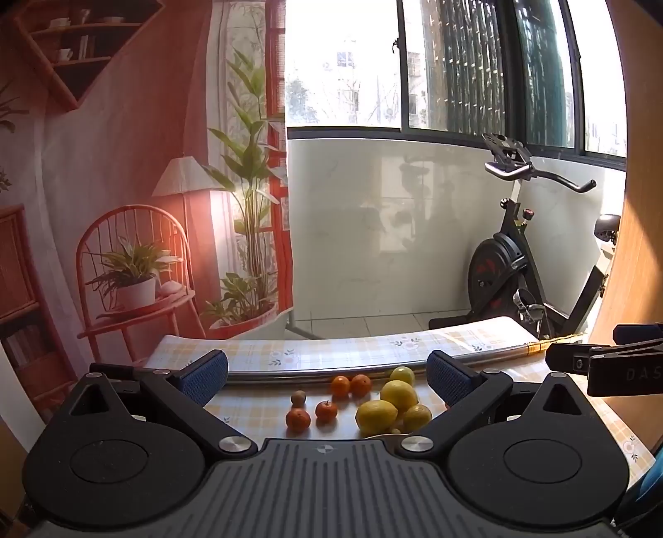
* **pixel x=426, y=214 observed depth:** 1.60 m
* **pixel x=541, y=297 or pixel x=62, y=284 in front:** pixel x=62, y=284
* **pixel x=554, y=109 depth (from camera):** 1.23 m
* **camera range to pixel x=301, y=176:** 1.47 m
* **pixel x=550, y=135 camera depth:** 1.30 m
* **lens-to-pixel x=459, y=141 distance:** 1.49 m
